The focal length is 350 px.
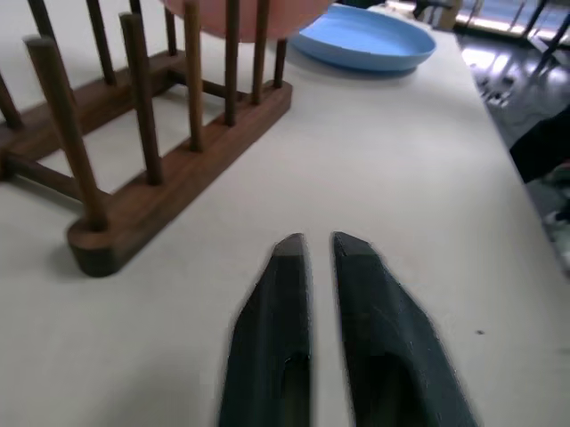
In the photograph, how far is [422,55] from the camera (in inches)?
15.10

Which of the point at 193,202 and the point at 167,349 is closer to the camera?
the point at 167,349

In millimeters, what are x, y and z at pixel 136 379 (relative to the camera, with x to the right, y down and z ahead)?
(-53, 59, 124)

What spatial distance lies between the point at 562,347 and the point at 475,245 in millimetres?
63

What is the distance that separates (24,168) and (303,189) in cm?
15.4

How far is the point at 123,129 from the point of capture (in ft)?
0.795

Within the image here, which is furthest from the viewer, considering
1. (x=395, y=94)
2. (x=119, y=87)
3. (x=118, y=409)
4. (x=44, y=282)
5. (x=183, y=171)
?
(x=395, y=94)

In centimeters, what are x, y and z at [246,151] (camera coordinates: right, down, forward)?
(-2.7, -4.4, 24.2)

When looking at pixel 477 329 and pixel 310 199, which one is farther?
pixel 310 199

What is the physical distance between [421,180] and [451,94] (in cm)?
19.1

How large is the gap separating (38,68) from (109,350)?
0.099 metres

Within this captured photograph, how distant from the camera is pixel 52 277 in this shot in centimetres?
15.2

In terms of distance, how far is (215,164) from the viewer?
0.682ft

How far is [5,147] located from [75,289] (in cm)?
9.9

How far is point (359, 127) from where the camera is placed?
291 mm

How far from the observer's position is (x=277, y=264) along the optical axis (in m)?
0.079

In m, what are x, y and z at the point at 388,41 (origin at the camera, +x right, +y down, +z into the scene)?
(0.142, -0.238, 0.476)

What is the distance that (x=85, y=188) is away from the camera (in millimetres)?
134

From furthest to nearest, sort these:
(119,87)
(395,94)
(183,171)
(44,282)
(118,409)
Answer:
(395,94) > (119,87) > (183,171) > (44,282) > (118,409)

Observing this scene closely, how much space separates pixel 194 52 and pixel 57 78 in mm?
74

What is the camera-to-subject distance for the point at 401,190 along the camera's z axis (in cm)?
23.1

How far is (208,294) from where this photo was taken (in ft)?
0.510

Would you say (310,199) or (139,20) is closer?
(139,20)
